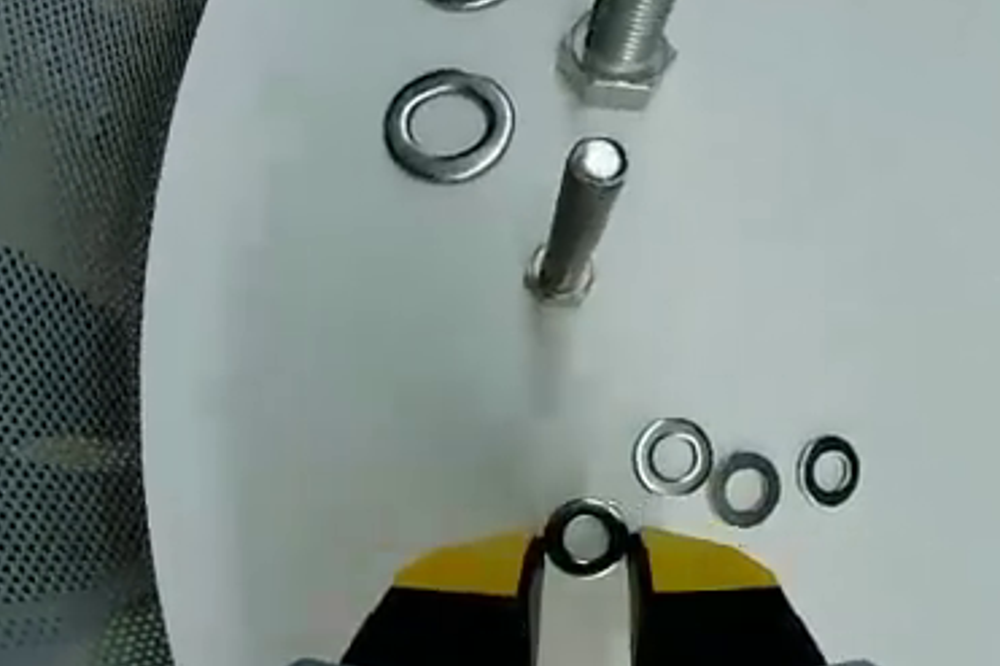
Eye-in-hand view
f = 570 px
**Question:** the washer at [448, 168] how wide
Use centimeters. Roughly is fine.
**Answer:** 3 centimeters

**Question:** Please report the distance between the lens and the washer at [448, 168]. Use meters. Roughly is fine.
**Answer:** The washer at [448, 168] sits about 0.15 meters away.

